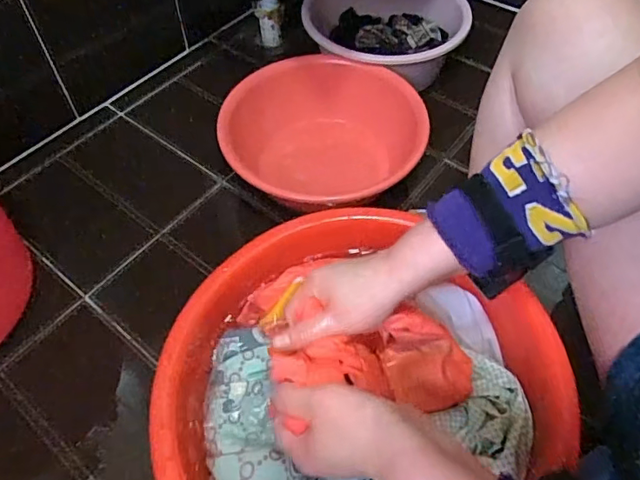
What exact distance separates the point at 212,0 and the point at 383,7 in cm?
39.6

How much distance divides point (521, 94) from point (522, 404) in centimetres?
29.2

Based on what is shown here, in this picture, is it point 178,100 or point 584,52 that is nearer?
point 584,52

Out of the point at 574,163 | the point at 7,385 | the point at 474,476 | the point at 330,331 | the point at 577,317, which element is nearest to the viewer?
the point at 474,476

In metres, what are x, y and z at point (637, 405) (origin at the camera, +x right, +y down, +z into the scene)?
(0.248, 0.127, 0.418)

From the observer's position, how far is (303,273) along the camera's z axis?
568 millimetres

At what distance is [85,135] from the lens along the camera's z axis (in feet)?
3.420

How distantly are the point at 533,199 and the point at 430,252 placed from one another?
0.273ft

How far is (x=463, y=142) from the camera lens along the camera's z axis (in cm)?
98.8

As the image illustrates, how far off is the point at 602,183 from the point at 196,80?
0.973 metres

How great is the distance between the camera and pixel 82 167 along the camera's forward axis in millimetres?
1033

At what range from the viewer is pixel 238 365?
0.503m

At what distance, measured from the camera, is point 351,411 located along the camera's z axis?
352mm

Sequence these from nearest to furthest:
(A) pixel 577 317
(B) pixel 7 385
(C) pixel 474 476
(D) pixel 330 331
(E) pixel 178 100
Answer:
1. (C) pixel 474 476
2. (D) pixel 330 331
3. (A) pixel 577 317
4. (B) pixel 7 385
5. (E) pixel 178 100

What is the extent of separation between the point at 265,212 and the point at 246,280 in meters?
0.412

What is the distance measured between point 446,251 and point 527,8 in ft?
0.983

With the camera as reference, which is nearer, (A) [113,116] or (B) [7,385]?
(B) [7,385]

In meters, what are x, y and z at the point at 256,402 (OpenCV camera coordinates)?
(-0.058, 0.145, 0.493)

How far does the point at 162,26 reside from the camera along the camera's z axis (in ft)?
3.832

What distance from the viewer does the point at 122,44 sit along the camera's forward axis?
1176mm

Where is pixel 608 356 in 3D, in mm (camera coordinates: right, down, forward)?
(258, 101, 473)

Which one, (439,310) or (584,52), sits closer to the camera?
(584,52)

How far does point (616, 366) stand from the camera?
1.512 feet
